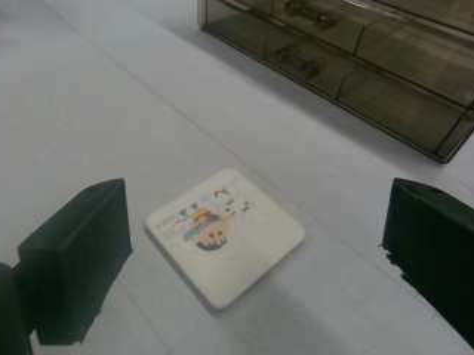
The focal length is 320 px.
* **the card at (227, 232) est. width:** 5 cm.
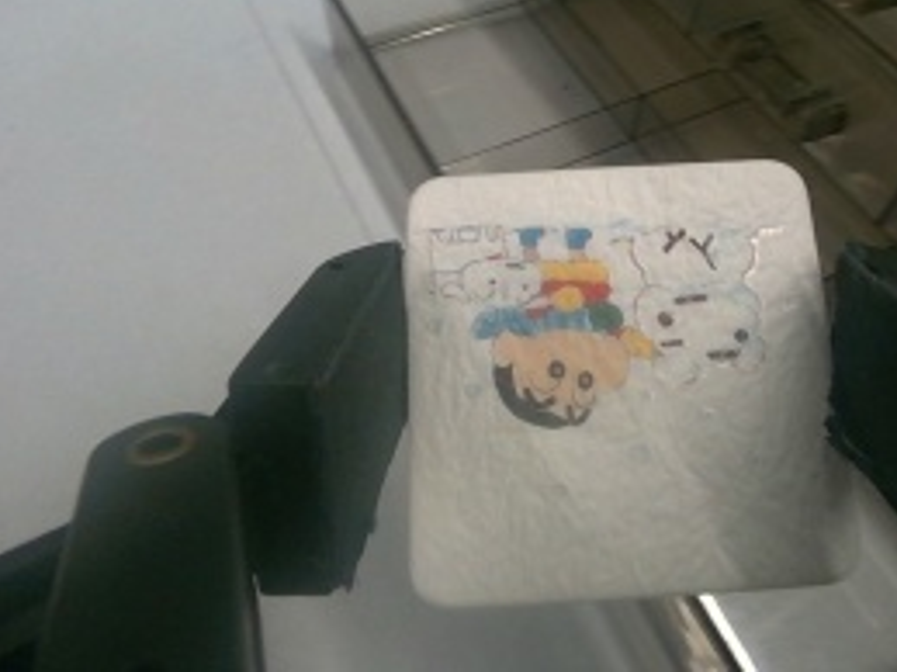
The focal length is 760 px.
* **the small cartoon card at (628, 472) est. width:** 5 cm.
